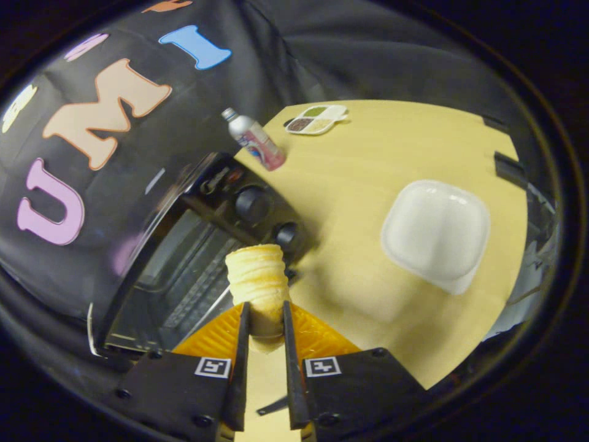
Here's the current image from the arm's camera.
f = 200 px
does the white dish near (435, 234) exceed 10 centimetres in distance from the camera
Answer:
yes
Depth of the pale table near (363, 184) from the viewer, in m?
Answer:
about 0.306 metres
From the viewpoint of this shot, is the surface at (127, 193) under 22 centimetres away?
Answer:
no
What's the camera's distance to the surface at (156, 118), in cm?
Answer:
about 42.0 centimetres
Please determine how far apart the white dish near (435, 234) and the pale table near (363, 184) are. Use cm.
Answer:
about 14.9 centimetres
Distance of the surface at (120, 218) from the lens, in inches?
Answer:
about 18.2 inches
